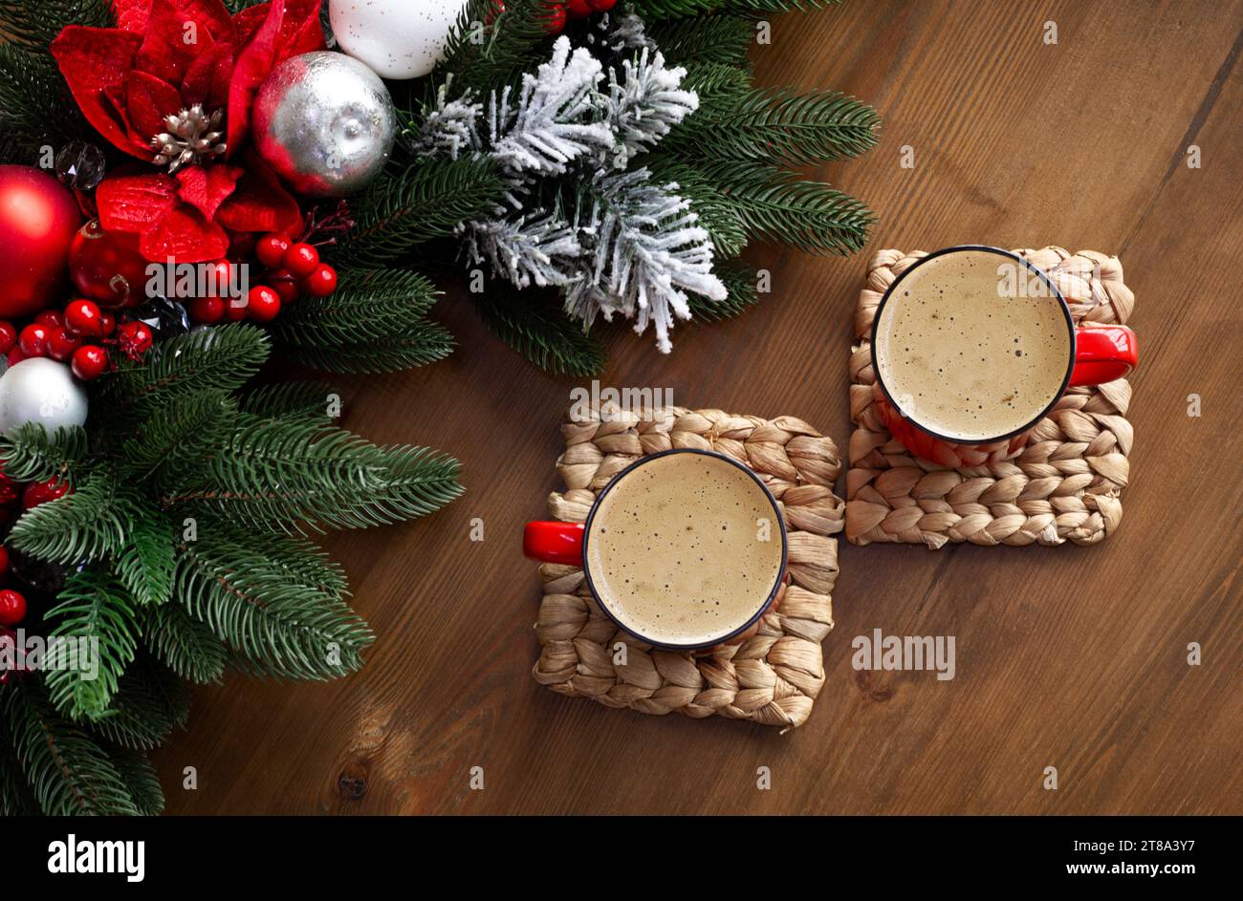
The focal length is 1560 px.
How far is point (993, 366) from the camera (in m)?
0.645
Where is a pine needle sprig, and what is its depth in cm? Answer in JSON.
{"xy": [419, 207], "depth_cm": 62.6}
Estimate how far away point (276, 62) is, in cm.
60.5
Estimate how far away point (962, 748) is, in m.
0.680
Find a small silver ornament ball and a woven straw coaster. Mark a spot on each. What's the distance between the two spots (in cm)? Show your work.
Small silver ornament ball: pixel (324, 123), depth ≈ 59.4 cm
Woven straw coaster: pixel (729, 670), depth ≈ 67.0 cm
Offset in the image plane ≈ 27.1 cm
Depth offset = 67.0 - 59.4 = 7.6 cm
Straight-line distance = sqrt(offset in the image plane^2 + depth offset^2) = sqrt(27.1^2 + 7.6^2) = 28.1 cm
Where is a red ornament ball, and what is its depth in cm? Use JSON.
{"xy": [108, 266], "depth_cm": 60.4}
